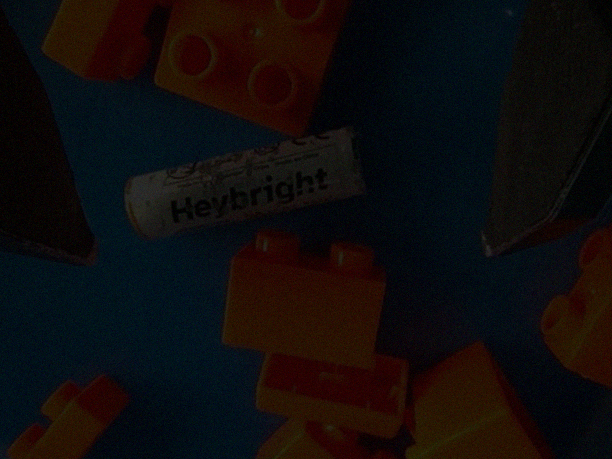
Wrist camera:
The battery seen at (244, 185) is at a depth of 11 centimetres.
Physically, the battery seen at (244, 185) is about 5 centimetres in length.
